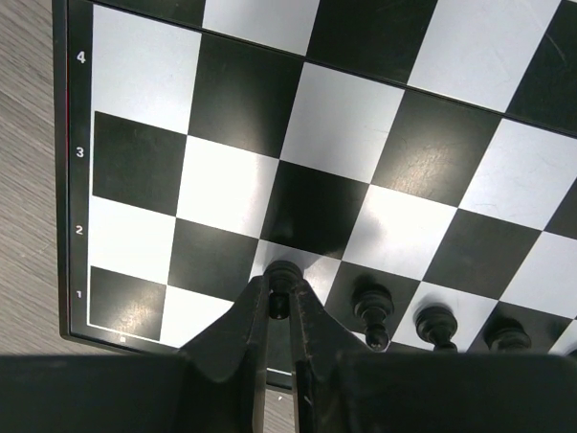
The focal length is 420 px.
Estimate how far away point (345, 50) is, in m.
0.121
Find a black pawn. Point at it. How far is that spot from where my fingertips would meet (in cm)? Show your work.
Where the fingertips would meet: pixel (277, 285), depth ≈ 14.9 cm
Black pawn: pixel (435, 323), depth ≈ 15.8 cm
Forward = object depth - fingertip depth = 15.8 - 14.9 = 0.9 cm
Right of the fingertips ≈ 6.1 cm
Down from the fingertips ≈ 1.6 cm
Distance = √(forward² + right² + down²) = √(0.9² + 6.1² + 1.6²) = 6.4 cm
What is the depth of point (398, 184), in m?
0.139
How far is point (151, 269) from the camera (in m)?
0.164
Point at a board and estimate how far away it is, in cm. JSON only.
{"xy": [435, 148], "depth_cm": 13.2}
